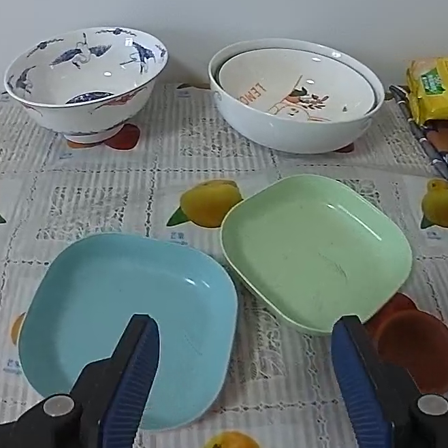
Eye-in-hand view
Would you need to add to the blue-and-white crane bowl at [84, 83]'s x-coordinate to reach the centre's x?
yes
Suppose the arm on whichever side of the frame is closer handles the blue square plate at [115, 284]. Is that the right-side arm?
no
